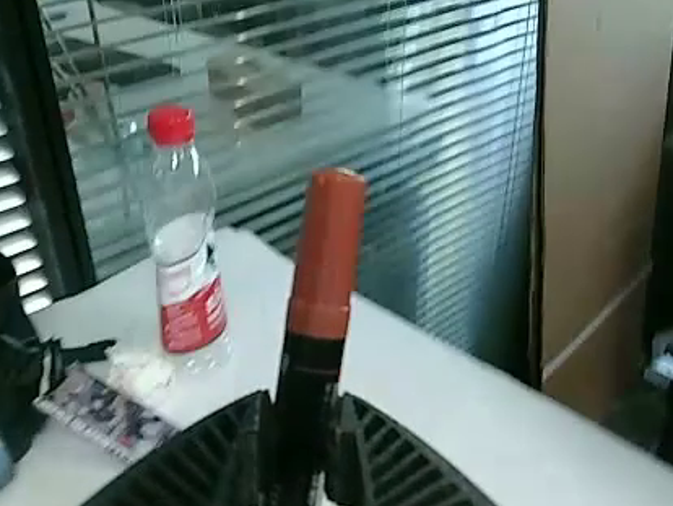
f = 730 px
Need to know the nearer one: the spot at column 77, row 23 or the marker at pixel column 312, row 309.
the marker at pixel column 312, row 309
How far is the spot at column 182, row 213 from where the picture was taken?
21 in
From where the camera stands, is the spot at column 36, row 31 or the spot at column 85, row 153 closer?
the spot at column 36, row 31
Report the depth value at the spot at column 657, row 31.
49 in
